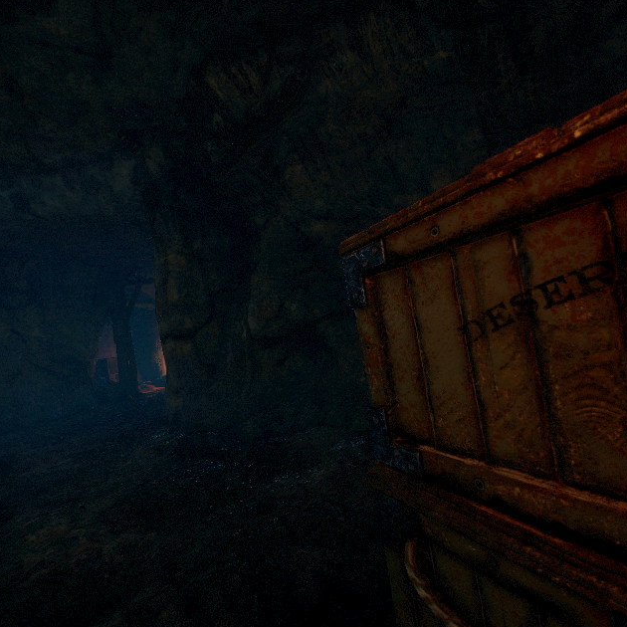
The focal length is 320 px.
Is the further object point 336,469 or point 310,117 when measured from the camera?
point 310,117

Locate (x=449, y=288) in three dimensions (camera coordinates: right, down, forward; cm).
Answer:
(38, -7, 89)

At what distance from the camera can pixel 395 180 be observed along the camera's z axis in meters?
5.13

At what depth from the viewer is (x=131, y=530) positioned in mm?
2531

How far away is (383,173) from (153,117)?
3786 mm

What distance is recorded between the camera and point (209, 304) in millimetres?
5871

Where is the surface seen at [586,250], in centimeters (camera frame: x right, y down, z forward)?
(53, -12, 62)

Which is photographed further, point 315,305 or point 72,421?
point 72,421

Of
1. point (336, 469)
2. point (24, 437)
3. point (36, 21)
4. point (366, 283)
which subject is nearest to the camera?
point (366, 283)

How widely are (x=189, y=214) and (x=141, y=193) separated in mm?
1223

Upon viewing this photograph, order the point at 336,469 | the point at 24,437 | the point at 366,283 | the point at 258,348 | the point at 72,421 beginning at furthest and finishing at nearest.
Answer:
the point at 72,421, the point at 24,437, the point at 258,348, the point at 336,469, the point at 366,283

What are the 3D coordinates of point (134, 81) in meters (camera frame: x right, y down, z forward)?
(-2.45, -3.18, 4.38)

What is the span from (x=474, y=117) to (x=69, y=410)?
12.6 metres

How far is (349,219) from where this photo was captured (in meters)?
5.61

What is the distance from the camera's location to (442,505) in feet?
3.12

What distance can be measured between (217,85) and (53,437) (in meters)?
7.17

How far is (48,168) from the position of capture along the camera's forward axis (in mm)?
6010

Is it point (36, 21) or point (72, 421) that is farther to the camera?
point (72, 421)

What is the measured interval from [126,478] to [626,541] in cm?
437

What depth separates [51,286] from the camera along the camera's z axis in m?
9.42

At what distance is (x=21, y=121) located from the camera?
16.0 feet

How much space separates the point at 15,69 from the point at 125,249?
17.9 ft

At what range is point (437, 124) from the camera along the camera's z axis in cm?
455
